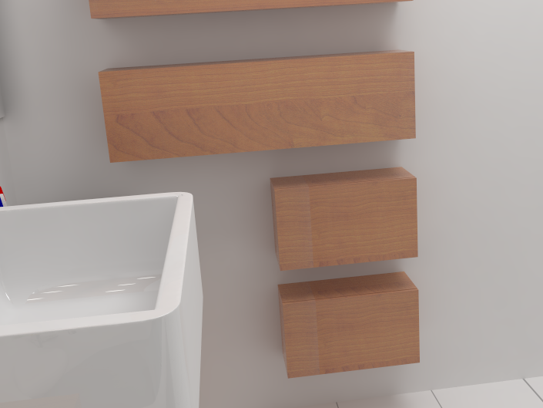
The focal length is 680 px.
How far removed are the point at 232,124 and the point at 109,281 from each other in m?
0.63

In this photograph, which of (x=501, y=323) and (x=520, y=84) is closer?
(x=520, y=84)

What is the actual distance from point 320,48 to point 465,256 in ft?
2.72

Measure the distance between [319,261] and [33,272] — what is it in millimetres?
853

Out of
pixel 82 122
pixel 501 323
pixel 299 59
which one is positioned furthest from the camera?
pixel 501 323

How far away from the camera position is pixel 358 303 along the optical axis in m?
2.06

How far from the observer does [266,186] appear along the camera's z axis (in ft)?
6.93

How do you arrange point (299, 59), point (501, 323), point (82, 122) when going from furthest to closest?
point (501, 323)
point (82, 122)
point (299, 59)

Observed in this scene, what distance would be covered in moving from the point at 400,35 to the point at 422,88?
174mm

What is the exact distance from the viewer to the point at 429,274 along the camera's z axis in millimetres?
2231

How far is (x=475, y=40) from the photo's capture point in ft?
6.73

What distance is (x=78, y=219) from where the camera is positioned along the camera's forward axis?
1.42 meters

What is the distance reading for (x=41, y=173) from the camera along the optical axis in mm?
2046

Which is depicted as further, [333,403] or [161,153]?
[333,403]

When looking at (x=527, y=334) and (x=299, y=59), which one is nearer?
(x=299, y=59)

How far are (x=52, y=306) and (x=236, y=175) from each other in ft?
2.68

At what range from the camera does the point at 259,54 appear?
2.01m

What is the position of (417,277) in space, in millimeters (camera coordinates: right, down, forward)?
(482, 241, 2231)

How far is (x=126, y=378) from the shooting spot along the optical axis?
836 mm

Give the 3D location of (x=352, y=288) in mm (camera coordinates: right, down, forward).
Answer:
(251, 263, 2112)

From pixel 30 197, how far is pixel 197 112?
591 millimetres

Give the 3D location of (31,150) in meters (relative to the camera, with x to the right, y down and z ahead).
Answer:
(-0.70, -0.16, 2.03)

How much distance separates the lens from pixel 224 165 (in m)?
2.09
